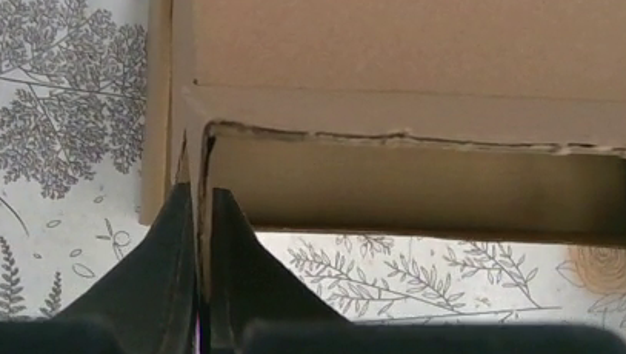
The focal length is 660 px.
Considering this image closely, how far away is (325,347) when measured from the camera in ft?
0.115

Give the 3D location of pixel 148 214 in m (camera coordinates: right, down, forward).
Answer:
(-0.070, 0.016, 0.274)

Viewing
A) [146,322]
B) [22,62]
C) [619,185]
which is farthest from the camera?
[619,185]

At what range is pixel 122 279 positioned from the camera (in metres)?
0.093

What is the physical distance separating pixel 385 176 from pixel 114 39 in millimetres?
134

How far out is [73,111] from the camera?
275 mm

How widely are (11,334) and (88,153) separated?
257 millimetres

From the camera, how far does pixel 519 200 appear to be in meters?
0.316

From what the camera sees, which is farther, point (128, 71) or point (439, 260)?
point (439, 260)

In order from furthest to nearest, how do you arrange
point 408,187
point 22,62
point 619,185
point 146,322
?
point 619,185, point 408,187, point 22,62, point 146,322

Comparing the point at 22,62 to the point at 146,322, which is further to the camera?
the point at 22,62

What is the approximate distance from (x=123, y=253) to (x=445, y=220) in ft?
0.468

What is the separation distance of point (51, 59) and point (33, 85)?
14 mm

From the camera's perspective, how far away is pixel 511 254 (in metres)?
0.326

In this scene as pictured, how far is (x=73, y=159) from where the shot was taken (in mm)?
274

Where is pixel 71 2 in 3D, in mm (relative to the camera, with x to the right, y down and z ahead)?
(-107, -77, 277)

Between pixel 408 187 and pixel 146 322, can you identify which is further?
pixel 408 187

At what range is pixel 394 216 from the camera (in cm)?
30.2

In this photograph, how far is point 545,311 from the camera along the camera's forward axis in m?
0.329

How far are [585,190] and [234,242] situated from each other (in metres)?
0.251

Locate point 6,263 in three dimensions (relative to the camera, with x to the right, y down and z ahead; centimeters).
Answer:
(-12.8, 3.7, 26.5)

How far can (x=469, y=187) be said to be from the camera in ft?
1.021
